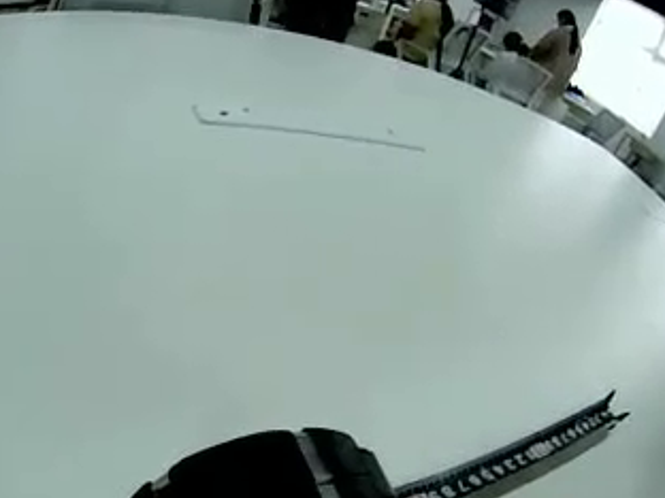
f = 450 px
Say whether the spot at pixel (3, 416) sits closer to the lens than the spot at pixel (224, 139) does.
Yes
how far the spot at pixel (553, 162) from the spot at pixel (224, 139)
62.5cm
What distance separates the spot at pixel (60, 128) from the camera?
35.1cm
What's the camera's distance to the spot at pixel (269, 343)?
24.0cm
